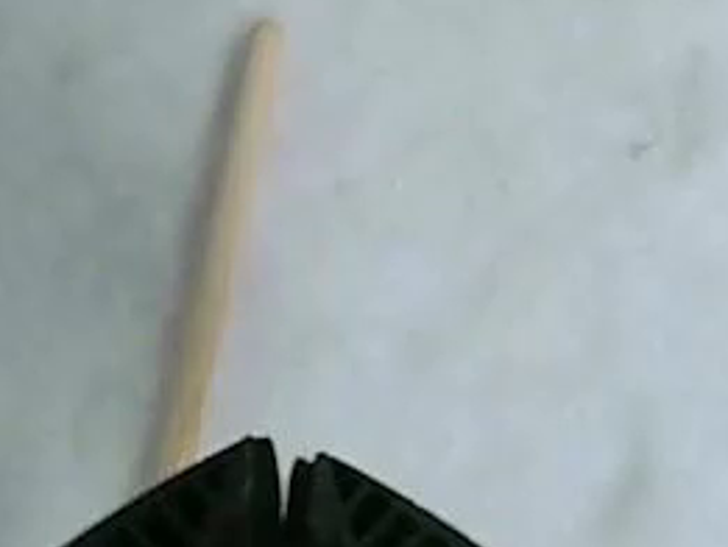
How far into the scene is pixel (581, 1), counting from the camera? (Unit: inches) Roughly is fine. Along the camera's viewing axis, pixel (581, 1) is 8 in out.
Taking 20 in as the threshold, is pixel (249, 188) beyond it from the camera? Yes or no? no
How far is pixel (436, 104) from where the picture was taken? (Unit: inches) Roughly is fine. In this image, the depth of pixel (436, 104) is roughly 7 in.
Estimate how far from the lens pixel (255, 311) is. (Unit: inches) Roughly is fine. Relative to the camera, pixel (255, 311) sits at a depth of 7 in.
How far are pixel (249, 188) and pixel (695, 160) from each other? (Unit: inches) Roughly is fine. The actual distance between pixel (249, 188) and pixel (695, 160) is close to 3 in.
I'd like the distance from the camera to pixel (695, 160). (Unit: inches) Roughly is fine. Seen from the camera, pixel (695, 160) lies at a depth of 8 in.
Work out how far pixel (249, 233) is from the camera's viewpoint. (Unit: inches) Roughly is fine. Measured from the camera, pixel (249, 233) is 7 in away.
